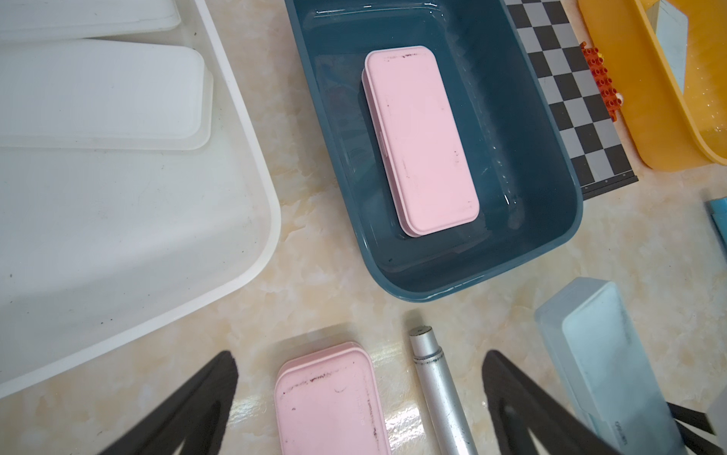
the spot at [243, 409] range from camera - 23.6 cm
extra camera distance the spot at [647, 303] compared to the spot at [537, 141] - 6.7 cm
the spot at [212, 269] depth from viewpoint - 24.5 cm
